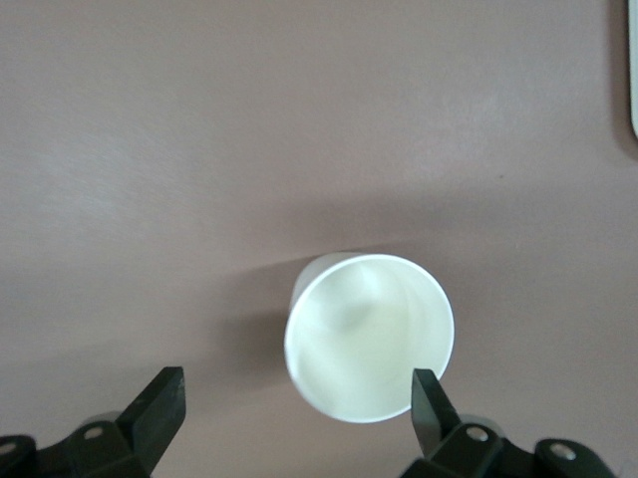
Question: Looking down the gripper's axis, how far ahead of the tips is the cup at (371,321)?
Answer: About 7.4 centimetres.

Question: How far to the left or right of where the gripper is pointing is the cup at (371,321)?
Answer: Right: 4.0 centimetres.

